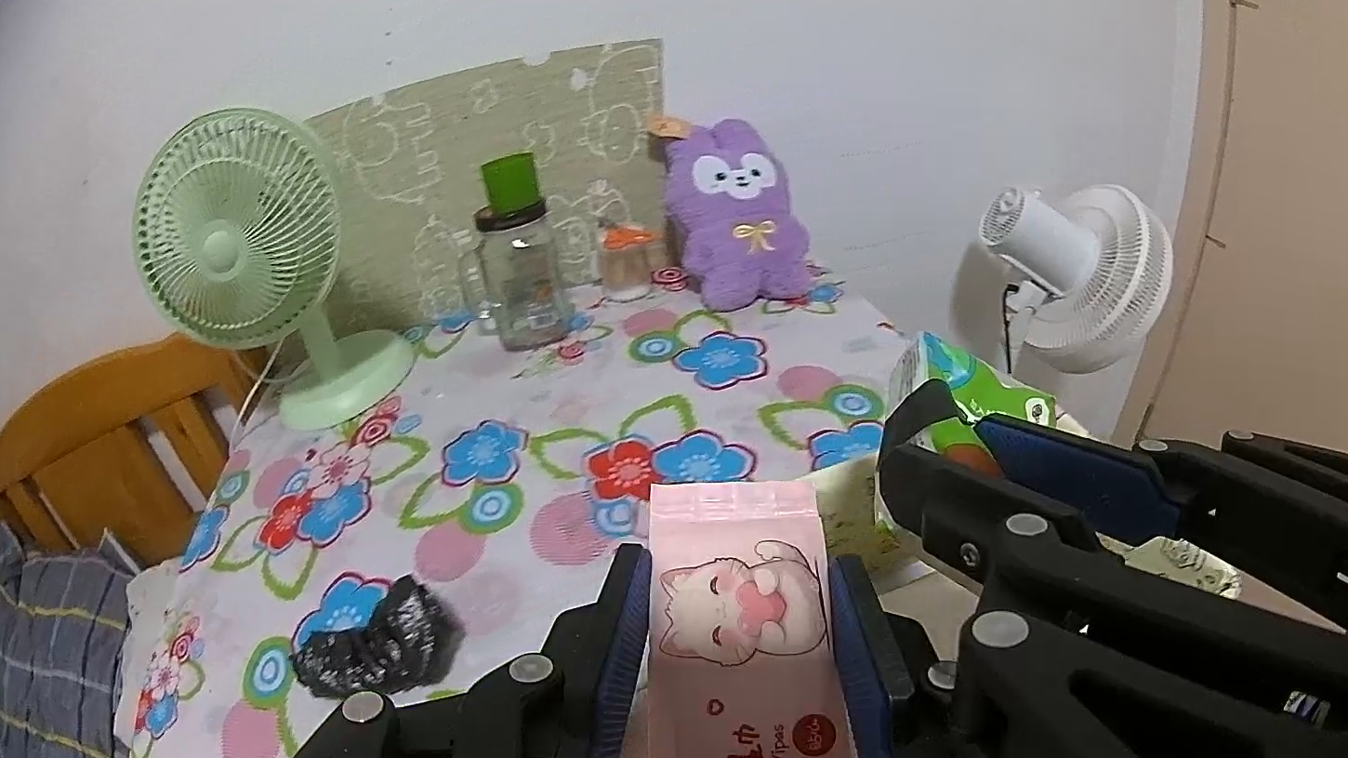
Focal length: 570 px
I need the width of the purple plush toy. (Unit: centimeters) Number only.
11.9
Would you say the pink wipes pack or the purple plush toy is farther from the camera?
purple plush toy
